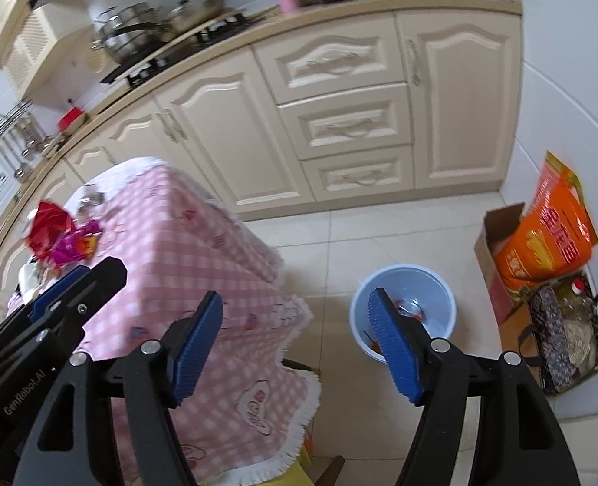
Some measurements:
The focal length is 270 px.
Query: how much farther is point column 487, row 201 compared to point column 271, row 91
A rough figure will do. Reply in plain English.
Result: I'd say 21 centimetres.
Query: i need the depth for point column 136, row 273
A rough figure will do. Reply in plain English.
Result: Point column 136, row 273 sits about 22 centimetres away.
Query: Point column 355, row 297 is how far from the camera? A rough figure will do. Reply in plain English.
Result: Around 62 centimetres.
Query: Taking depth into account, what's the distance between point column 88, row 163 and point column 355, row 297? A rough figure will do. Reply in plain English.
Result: That's roughly 138 centimetres.
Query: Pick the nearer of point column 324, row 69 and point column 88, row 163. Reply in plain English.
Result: Point column 324, row 69 sits closer.
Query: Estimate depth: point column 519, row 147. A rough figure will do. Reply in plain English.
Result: Looks like 66 centimetres.
